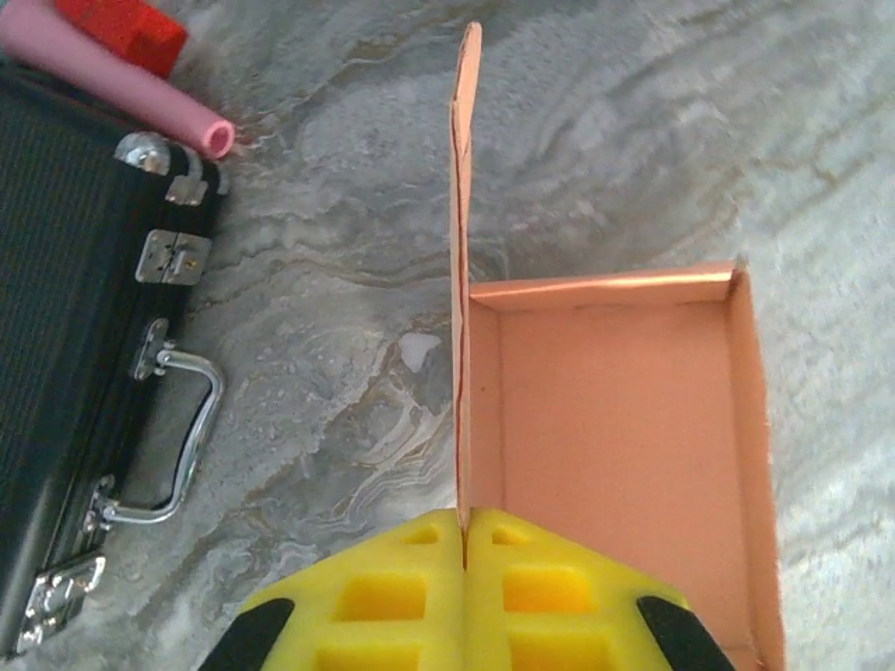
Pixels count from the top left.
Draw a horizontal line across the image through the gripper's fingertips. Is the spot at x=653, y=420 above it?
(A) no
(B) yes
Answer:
B
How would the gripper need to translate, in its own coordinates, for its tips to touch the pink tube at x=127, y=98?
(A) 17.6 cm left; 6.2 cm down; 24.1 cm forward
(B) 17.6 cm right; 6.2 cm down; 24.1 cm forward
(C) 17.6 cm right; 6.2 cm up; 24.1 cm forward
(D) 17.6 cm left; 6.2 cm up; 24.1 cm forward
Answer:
D
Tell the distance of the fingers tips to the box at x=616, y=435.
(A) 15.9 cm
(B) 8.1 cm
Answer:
A
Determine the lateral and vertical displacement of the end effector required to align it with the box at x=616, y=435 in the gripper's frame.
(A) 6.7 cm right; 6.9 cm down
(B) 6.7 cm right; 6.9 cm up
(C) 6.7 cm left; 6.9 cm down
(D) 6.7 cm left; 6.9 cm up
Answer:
A
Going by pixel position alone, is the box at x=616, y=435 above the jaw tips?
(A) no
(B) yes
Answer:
B
